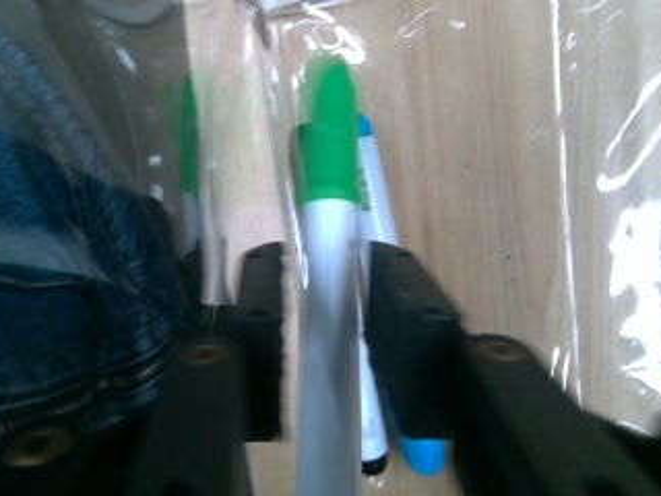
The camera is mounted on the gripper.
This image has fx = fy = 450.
<question>Looking at this photo, what's the depth of the blue marker at (381, 222)? A rough figure will do. Reply in plain English.</question>
<answer>The camera sees the blue marker at (381, 222) at a depth of 159 millimetres.</answer>
<question>Looking at this photo, what's the depth of the spot at pixel (368, 87)? A rough figure will do. Reply in plain English.</question>
<answer>The camera sees the spot at pixel (368, 87) at a depth of 168 millimetres.</answer>
<question>Looking at this photo, what's the depth of the spot at pixel (420, 362)? A rough figure will do. Reply in plain English.</question>
<answer>The camera sees the spot at pixel (420, 362) at a depth of 80 millimetres.</answer>
